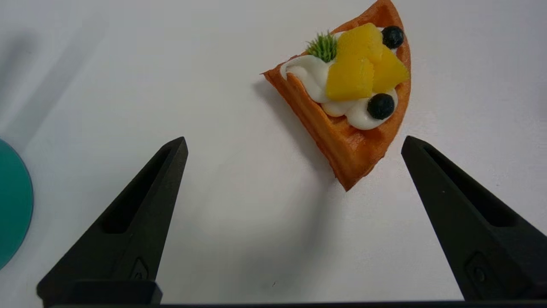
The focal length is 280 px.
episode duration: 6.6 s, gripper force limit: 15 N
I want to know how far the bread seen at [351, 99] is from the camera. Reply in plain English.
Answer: The bread seen at [351, 99] has a depth from the camera of 13.9 cm.
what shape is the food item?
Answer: It's a wedge, roughly triangular with a curved outer edge.
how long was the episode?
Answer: The episode lasted 6.6 s.
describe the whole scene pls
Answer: A wrist-camera view looks down at a plain white surface, with black gripper fingers at the lower left and right. Near the top is a waffle piece topped with white cream, yellow fruit chunks, dark berries and a bit of green. Part of a teal object shows at the left edge, and there are soft shadows on the surface.
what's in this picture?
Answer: A wedge of waffle topped with cream and fruit sits on a white surface between two black gripper fingers.
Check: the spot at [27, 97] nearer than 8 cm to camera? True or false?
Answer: false
